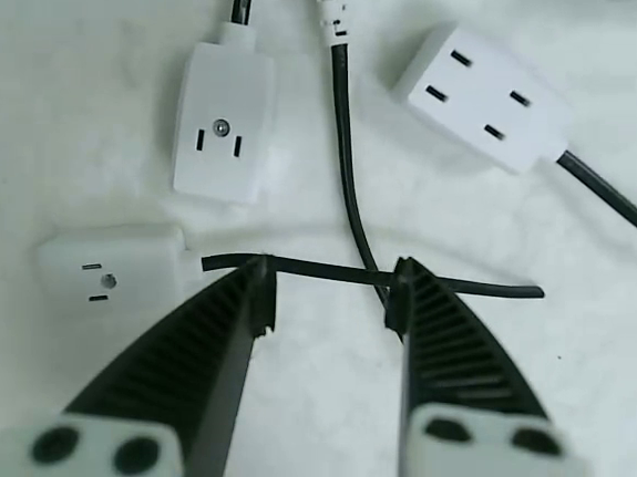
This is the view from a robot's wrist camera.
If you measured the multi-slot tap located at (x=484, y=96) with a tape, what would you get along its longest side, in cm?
5.7
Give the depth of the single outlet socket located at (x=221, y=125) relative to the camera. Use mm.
160
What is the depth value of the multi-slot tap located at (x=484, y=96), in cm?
15.2
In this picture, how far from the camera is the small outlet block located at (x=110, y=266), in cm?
17.5
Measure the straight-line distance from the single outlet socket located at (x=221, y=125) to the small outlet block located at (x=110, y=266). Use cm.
6.3
